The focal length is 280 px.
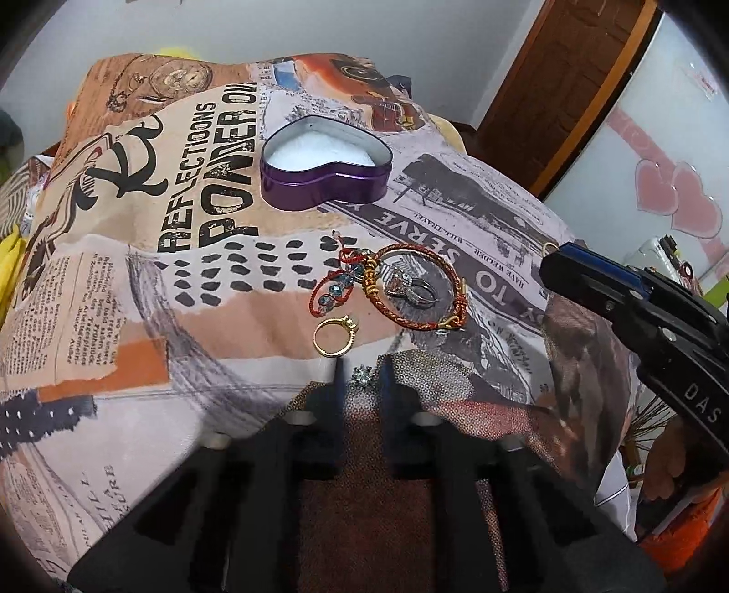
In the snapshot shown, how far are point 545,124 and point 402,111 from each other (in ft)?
5.379

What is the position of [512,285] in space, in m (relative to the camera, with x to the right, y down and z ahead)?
(0.105, -0.006, 0.180)

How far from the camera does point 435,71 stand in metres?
1.333

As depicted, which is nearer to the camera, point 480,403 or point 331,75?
point 480,403

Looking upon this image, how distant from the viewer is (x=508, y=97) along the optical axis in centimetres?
145.2

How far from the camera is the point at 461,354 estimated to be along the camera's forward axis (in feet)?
0.478

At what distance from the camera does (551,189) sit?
980 mm

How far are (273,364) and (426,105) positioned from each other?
204.9 centimetres

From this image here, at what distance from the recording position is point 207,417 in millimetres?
81

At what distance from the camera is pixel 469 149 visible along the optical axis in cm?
173.5

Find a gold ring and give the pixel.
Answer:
[335,336]

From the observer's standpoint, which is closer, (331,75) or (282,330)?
(282,330)

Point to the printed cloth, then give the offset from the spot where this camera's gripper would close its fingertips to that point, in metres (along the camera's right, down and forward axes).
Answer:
(137, 283), offset (-0.119, -0.040, -0.020)

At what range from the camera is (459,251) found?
190 millimetres

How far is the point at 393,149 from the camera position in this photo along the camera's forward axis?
26.4cm

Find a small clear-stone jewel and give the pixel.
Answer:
(363, 377)

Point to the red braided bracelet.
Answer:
[422,288]

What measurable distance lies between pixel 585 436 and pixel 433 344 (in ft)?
0.410

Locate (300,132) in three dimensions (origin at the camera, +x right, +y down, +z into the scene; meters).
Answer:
(-0.059, -0.145, 0.218)

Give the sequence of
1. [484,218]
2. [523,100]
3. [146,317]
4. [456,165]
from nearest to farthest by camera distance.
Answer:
1. [146,317]
2. [484,218]
3. [456,165]
4. [523,100]

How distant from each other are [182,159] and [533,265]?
0.312m

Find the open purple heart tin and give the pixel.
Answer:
(326, 160)
